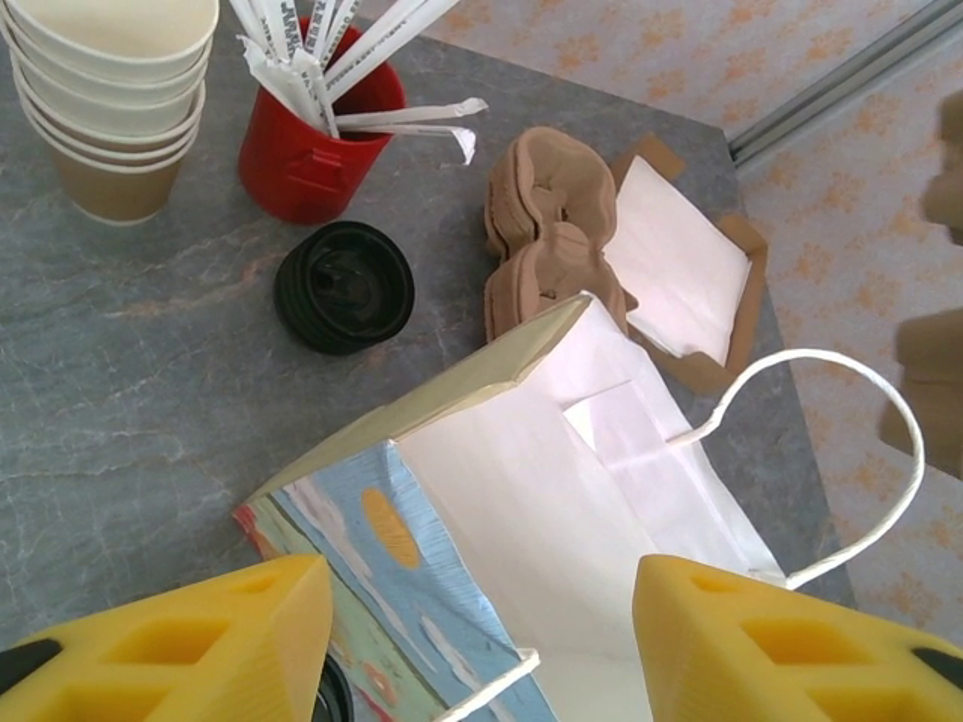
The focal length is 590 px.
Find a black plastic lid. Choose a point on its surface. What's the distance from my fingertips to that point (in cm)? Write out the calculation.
Where the fingertips would meet: at (481, 581), depth ≈ 9.4 cm
Black plastic lid: at (346, 282), depth ≈ 42.8 cm
Forward = object depth - fingertip depth = 42.8 - 9.4 = 33.4 cm
Right of the fingertips ≈ -9.3 cm
Down from the fingertips ≈ -9.3 cm
Total distance = √(forward² + right² + down²) = √(33.4² + (-9.3)² + (-9.3)²) = 35.9 cm
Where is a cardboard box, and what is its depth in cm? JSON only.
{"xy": [694, 369], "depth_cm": 60.5}
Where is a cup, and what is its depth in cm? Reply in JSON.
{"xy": [303, 173], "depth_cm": 40.4}
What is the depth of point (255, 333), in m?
0.429
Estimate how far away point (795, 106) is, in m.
0.786
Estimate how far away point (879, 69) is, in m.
0.705
